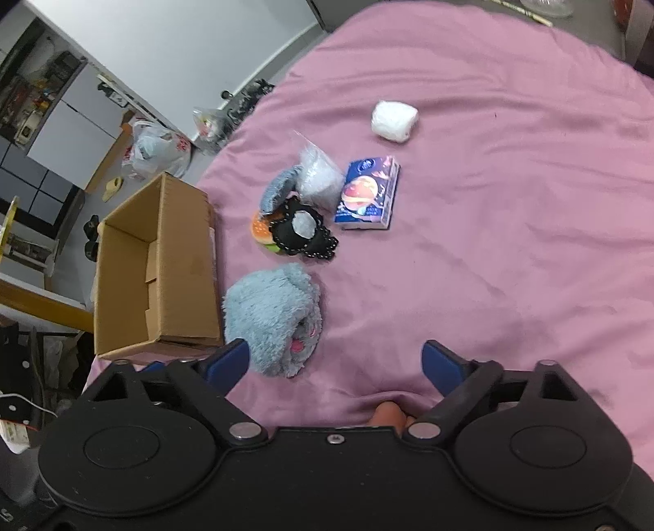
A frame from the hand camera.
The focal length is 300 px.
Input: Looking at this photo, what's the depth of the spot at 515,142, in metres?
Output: 0.236 metres
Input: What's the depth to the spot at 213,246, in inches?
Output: 13.4 inches
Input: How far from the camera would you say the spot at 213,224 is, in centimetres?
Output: 36.1 centimetres
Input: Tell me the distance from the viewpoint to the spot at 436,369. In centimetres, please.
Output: 11.2 centimetres
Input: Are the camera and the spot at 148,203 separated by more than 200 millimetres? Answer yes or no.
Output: Yes
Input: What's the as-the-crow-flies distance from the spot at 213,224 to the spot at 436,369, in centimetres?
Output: 33.0 centimetres
